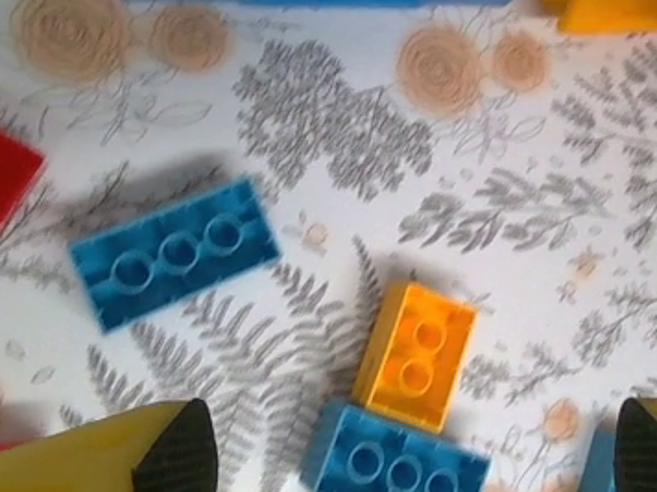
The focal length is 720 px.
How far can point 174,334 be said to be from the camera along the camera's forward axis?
269mm

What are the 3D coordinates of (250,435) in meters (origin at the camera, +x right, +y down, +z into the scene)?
(-0.028, 0.069, 0.275)

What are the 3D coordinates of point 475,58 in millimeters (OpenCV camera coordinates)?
(66, -84, 311)

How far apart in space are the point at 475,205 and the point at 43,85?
175mm

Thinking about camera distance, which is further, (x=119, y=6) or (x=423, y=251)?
(x=423, y=251)

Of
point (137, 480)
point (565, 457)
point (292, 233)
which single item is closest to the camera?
point (137, 480)

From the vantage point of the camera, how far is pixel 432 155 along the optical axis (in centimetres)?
30.2

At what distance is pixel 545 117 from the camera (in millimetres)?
320

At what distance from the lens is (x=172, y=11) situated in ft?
0.90

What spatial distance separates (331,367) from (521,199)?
11.1cm

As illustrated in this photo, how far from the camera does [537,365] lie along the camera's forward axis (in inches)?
12.27

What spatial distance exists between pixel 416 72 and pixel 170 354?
15.0cm

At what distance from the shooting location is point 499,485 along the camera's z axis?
0.30 metres

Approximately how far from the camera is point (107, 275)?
246 millimetres

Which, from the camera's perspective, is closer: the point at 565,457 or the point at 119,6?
the point at 119,6

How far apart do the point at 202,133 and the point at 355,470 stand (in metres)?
0.14

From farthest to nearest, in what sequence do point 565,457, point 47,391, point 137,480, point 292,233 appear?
point 565,457 → point 292,233 → point 47,391 → point 137,480

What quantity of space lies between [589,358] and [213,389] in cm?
16.6

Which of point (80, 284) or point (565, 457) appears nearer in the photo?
point (80, 284)

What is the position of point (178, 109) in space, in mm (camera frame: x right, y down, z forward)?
(-56, -52, 273)

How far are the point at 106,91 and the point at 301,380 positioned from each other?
129 millimetres

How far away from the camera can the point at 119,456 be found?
80 millimetres

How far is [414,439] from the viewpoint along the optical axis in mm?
273
